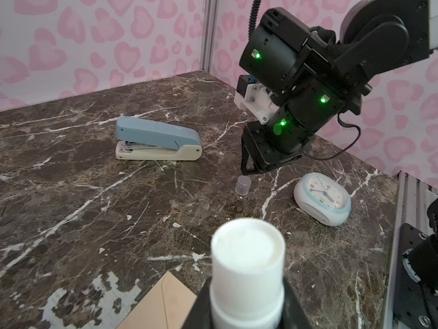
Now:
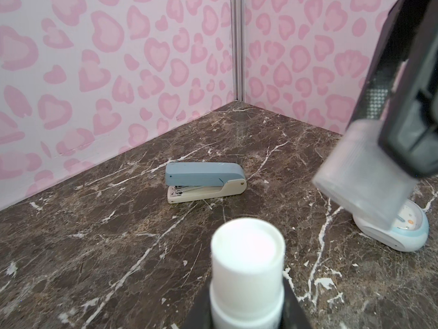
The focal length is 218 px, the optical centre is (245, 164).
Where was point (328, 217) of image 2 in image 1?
[273, 192]
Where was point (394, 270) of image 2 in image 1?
[318, 240]
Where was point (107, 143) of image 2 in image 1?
[45, 83]
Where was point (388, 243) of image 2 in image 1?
[318, 217]
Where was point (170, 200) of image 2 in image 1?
[118, 155]
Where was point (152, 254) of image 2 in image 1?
[92, 205]
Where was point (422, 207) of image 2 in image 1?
[349, 193]
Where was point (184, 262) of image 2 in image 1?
[128, 217]
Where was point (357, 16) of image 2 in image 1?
[326, 14]
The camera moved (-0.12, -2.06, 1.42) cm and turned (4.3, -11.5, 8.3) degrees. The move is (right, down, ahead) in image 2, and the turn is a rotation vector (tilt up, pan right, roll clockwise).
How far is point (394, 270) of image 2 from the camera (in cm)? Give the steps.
In image 1: (318, 240)
Lens distortion: small, but non-square pixels can throw off triangulation
Estimated depth ≈ 31.0 cm
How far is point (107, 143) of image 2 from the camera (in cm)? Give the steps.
In image 1: (45, 83)
Lens distortion: small, but non-square pixels can throw off triangulation
Estimated depth ≈ 54.7 cm
